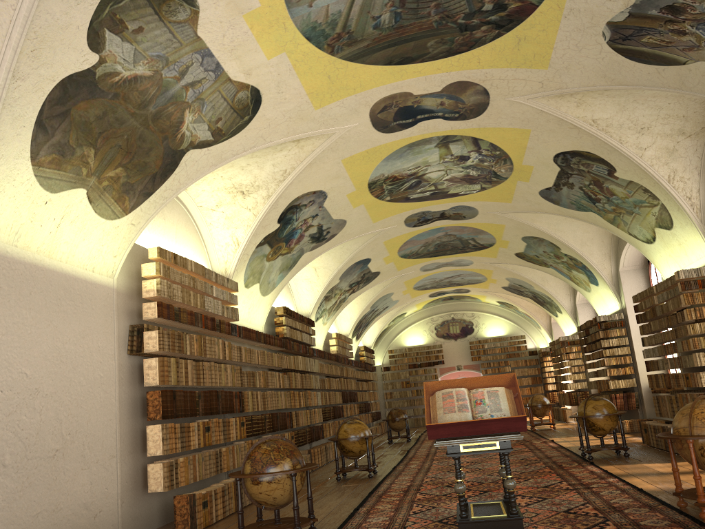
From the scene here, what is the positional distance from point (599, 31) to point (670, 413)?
945 cm

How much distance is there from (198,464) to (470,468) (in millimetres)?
6569

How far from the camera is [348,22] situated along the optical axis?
9253 millimetres

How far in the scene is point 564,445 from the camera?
17.5m

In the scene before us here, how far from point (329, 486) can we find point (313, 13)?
9942mm

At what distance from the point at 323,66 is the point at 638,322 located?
10.9 m

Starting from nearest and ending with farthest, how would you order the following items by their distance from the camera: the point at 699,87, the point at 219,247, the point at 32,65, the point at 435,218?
the point at 32,65 → the point at 699,87 → the point at 219,247 → the point at 435,218

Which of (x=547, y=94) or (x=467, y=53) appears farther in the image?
(x=547, y=94)

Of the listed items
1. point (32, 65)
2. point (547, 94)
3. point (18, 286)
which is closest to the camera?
point (32, 65)

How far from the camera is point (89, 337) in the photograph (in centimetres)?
923

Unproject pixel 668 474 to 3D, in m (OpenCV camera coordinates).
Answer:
(5.65, 3.53, 10.90)

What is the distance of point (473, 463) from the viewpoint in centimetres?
1519

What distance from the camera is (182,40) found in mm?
8210

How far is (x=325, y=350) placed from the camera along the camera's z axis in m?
26.4

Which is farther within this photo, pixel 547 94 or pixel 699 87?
pixel 547 94

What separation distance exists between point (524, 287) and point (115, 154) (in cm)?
2442

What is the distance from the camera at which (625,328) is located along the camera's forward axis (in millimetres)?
20122

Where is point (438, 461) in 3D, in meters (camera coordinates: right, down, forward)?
(2.32, 4.98, 16.42)

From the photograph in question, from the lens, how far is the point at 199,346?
38.5ft

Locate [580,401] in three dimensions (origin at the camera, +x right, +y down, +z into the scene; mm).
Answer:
(10156, 5586, 27246)

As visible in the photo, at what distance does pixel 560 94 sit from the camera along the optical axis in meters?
11.6

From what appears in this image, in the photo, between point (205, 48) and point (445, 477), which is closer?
point (205, 48)

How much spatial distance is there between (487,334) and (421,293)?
6.92 metres
